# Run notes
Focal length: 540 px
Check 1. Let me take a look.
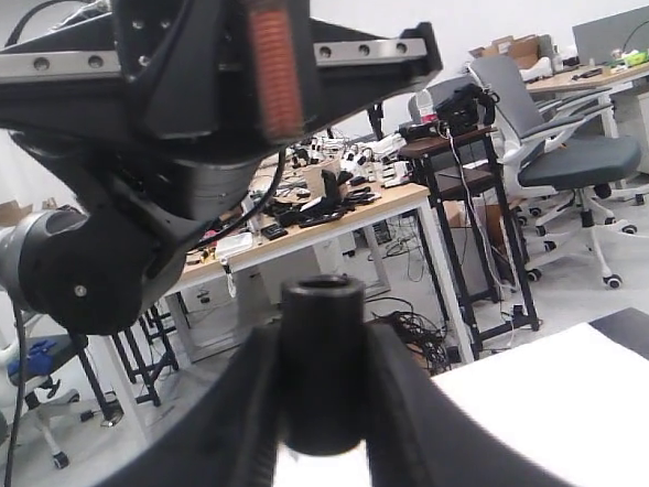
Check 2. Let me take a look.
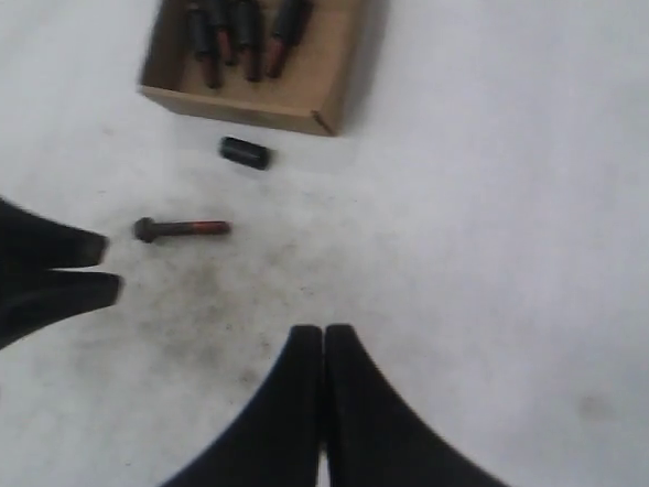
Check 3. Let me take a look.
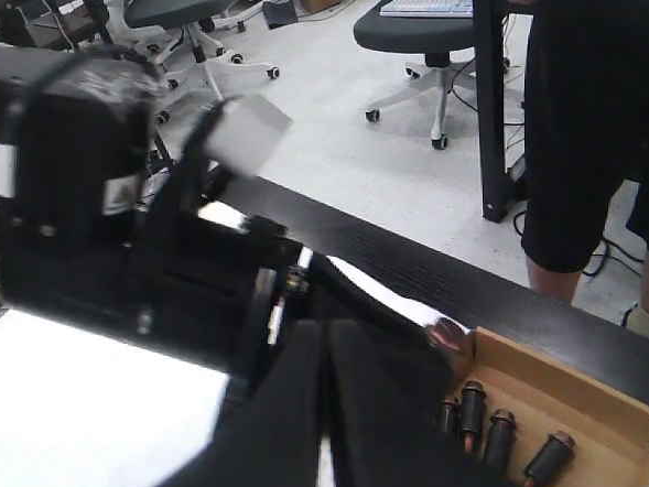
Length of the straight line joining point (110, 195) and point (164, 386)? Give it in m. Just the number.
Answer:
0.41
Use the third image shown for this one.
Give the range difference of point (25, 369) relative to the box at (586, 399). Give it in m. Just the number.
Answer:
0.19
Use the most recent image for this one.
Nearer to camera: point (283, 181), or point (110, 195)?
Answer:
point (110, 195)
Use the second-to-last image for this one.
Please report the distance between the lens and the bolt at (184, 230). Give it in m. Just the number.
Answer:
0.41
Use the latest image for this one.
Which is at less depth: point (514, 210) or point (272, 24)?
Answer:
point (514, 210)
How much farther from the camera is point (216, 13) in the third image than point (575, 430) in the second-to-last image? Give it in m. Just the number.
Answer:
1.90
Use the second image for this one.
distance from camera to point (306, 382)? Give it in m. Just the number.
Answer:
0.09
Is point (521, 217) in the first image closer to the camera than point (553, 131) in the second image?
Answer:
No
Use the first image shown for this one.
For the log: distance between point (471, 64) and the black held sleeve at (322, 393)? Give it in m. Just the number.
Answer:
2.51
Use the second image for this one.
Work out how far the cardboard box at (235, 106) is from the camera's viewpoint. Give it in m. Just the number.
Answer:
0.38
